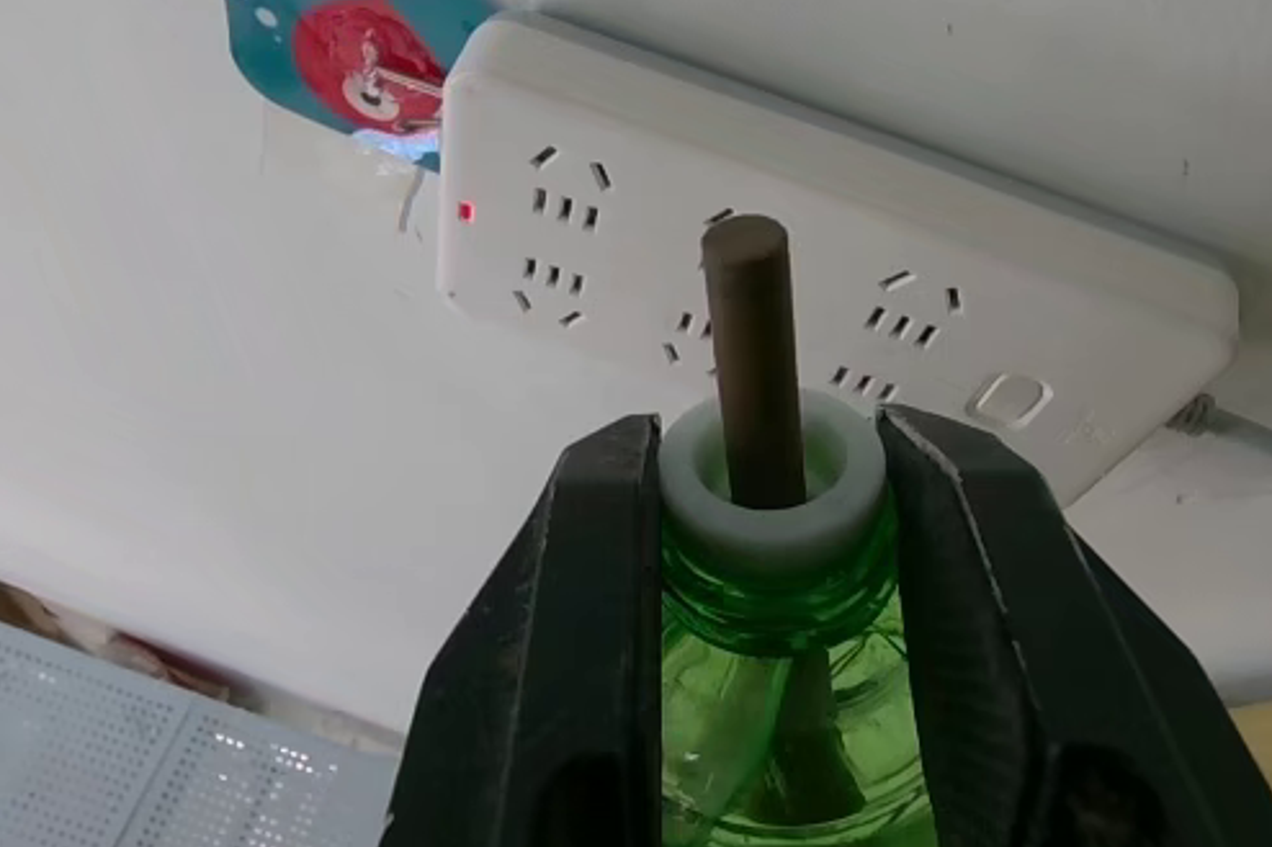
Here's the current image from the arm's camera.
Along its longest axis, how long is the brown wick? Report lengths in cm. About 2.6 centimetres.
